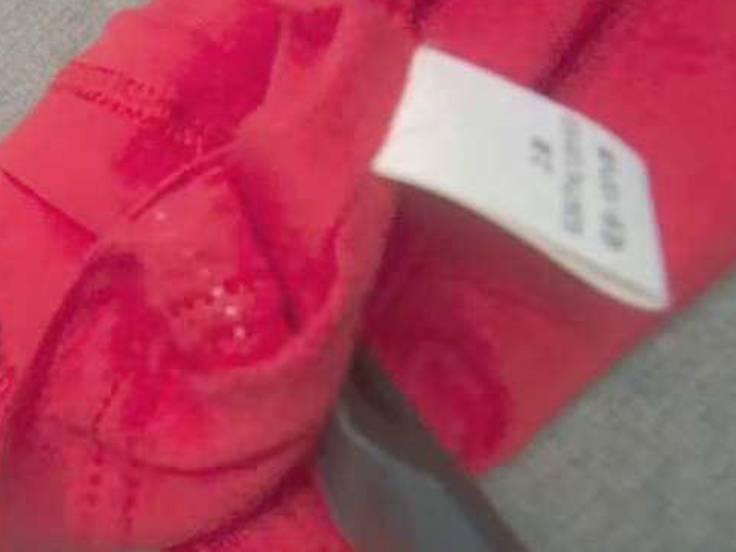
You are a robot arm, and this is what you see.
Question: how far the label at (x=523, y=174) from the spot at pixel (x=710, y=276)
In cm, please. Leave out the unit.
Answer: 4.4

Question: Quick one: depth of the label at (x=523, y=174)? In cm, please. Leave out the unit.
Answer: 8.3

Question: What's the depth of the spot at pixel (x=140, y=84) in this frame? In cm, please. Leave out the unit.
Answer: 11.0

Question: Is distance camera to the spot at pixel (x=689, y=309) smaller than 21 cm? Answer yes or no.
Answer: yes

Question: What's the distance from my viewpoint to the spot at pixel (x=662, y=393)? In cm, please. Leave out the unit.
Answer: 11.3

Question: Please report the distance between the lens and the spot at pixel (x=724, y=262). In cm, please. Leave out the unit.
Answer: 11.5

Question: Camera distance of the spot at pixel (x=411, y=476)? In cm, please. Leave out the unit.
Answer: 7.5

